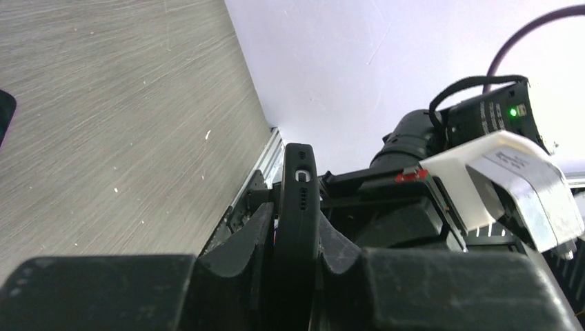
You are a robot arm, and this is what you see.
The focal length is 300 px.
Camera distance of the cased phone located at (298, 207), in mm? 98 mm
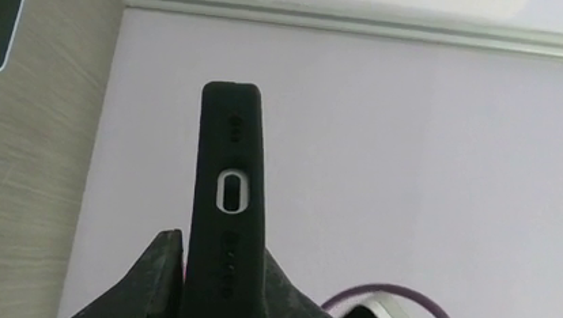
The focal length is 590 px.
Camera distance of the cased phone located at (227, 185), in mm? 112 mm
